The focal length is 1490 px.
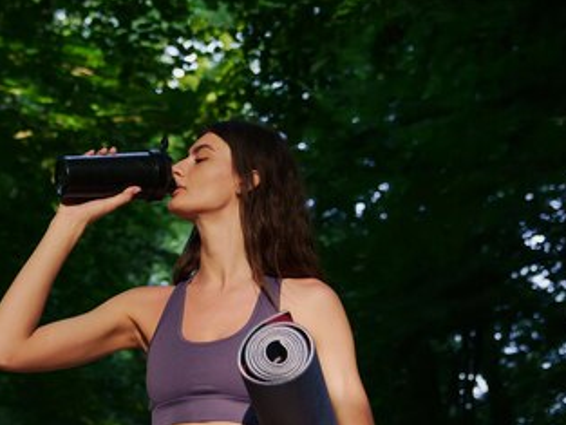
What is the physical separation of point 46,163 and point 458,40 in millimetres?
3839

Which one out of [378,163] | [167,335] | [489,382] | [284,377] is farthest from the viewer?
[489,382]

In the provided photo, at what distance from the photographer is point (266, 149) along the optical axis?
11.9 feet

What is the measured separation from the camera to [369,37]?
1590 centimetres

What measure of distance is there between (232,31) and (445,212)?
170 inches

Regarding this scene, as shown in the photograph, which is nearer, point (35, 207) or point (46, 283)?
point (46, 283)

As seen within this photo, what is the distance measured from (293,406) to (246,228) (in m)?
0.82

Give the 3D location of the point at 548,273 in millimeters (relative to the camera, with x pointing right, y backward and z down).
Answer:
(2771, -15701, 641)

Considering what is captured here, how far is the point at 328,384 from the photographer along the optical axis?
3.22m

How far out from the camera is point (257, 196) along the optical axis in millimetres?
3569

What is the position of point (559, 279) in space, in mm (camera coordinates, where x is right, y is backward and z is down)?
(2833, -15430, 685)

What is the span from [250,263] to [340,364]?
0.38 m

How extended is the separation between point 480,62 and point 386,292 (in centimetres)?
451

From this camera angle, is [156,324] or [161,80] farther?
[161,80]

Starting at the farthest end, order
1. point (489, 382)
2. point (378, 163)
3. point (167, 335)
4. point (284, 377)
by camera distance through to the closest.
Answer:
1. point (489, 382)
2. point (378, 163)
3. point (167, 335)
4. point (284, 377)

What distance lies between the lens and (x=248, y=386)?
2.73 m

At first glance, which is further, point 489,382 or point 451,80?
point 489,382

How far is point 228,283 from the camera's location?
3494mm

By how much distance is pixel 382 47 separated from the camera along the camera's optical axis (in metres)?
11.9

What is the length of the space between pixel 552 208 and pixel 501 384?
236 inches

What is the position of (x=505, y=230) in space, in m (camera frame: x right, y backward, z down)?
(2.16, -14.58, 0.17)

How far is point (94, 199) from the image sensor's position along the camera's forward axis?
370cm

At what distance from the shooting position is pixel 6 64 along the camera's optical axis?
12784mm
